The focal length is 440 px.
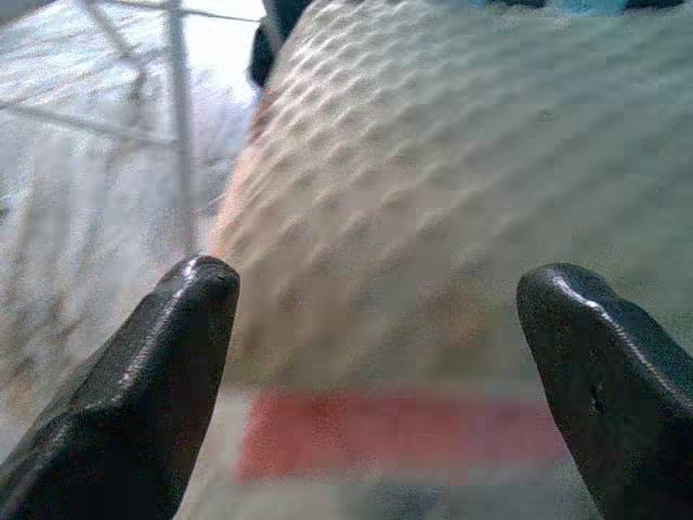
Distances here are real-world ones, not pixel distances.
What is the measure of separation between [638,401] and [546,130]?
0.13m

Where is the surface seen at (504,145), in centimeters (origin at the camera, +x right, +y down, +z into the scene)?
(5.7, -4.4, 16.3)

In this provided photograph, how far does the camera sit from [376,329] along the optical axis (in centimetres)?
13.5

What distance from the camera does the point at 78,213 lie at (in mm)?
750

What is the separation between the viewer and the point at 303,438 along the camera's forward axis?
160mm

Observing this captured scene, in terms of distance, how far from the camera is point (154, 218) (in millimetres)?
729

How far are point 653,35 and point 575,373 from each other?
219 mm

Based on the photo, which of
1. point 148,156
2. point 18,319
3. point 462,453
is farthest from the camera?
point 148,156

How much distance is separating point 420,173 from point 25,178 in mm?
909

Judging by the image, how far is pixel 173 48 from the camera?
51.8 cm

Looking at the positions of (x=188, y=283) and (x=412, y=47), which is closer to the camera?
(x=188, y=283)

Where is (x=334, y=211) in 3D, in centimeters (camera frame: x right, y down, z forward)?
(-0.6, -1.8, 15.0)

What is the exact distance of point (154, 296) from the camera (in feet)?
0.26

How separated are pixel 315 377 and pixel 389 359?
24 mm

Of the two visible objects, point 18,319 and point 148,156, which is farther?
point 148,156

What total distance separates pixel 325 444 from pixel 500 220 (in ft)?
0.33

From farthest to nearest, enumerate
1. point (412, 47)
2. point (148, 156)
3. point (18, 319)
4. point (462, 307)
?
point (148, 156), point (18, 319), point (412, 47), point (462, 307)

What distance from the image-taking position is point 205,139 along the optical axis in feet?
2.68

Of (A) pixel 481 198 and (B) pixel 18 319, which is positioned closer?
(A) pixel 481 198

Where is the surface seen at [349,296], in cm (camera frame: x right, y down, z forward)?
(-0.1, 1.0, 13.8)

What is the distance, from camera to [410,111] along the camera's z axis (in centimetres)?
18.1

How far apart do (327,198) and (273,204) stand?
2.1 centimetres

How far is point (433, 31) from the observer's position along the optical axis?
0.23 m
